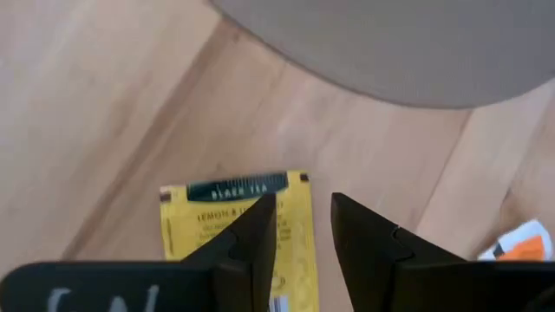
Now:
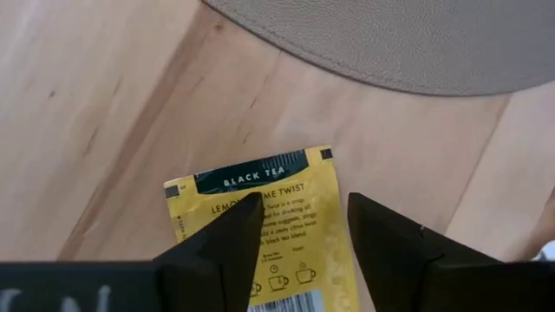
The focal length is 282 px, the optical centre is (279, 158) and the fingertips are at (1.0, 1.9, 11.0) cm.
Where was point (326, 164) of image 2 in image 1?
[304, 186]
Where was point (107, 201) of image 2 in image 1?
[114, 202]
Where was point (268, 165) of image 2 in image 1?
[253, 183]
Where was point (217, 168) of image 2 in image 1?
[207, 180]
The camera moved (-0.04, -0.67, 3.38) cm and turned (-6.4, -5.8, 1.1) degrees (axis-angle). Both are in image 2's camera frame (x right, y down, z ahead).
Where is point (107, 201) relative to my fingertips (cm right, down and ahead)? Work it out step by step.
In image 1: (114, 202)
Lens distortion: small
Corrected for the turn = (114, 202) rotated by (6.4, 5.8, -1.1) degrees = (152, 171)
Parallax in x = 152 − 107 = 45 px
Pixels from centre = 152 − 279 = -127 px
Depth = (focal length × move right − pixels from centre × move ahead) / parallax = (282 × (-0.04) − (-127) × 3.38) / 45 = (-11.28 − (-429.26)) / 45 = 417.98 / 45 = 9.3 cm
Right of the camera = (x − centre x) × depth / focal length = (107 − 279) × 9.3 / 282 = -5.7 cm
Down from the camera = (y − centre y) × depth / focal length = (201 − 158) × 9.3 / 282 = 1.4 cm
Offset = (right, down, depth) − fingertips = (-5.7, 1.4, 9.3) − (1.0, 1.9, 11.0) = (-6.7, -0.5, -1.7) cm
Would the fingertips close on that exact spot? no
